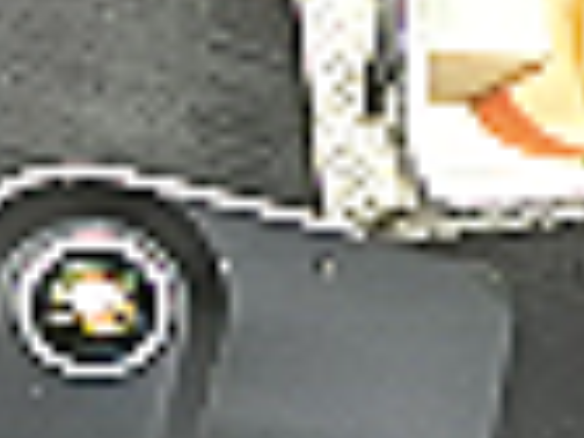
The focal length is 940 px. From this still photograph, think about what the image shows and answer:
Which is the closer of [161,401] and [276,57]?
[161,401]

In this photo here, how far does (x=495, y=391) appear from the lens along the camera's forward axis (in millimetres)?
403

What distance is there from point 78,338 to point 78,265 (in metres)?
0.027

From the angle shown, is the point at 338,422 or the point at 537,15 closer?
the point at 338,422

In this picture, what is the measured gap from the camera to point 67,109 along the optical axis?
65.2 cm

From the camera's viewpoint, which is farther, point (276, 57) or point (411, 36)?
point (276, 57)

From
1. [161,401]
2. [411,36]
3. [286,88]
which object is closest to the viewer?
[161,401]

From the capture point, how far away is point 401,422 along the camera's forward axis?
1.284 feet

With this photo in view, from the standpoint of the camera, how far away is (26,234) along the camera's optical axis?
373mm

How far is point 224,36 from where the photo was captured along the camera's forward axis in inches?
26.71

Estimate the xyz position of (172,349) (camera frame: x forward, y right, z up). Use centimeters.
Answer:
(37.5, -4.5, -5.1)

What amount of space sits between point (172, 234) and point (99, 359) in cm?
5.7

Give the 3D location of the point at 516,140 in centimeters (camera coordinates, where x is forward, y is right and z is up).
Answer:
(67.2, 16.2, 5.7)

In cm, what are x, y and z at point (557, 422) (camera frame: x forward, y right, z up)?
(45.0, 13.3, -10.2)

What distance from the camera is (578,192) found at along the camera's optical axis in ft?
1.736

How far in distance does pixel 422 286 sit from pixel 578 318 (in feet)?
0.380

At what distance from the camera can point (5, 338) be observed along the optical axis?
36.2 centimetres

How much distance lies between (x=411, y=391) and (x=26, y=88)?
1.198 feet

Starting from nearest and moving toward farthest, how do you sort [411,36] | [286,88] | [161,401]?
[161,401] < [411,36] < [286,88]

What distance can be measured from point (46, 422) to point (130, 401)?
30mm

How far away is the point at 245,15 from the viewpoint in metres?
0.683

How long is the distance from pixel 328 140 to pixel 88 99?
6.12 inches

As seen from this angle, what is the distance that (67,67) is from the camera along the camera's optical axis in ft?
2.149
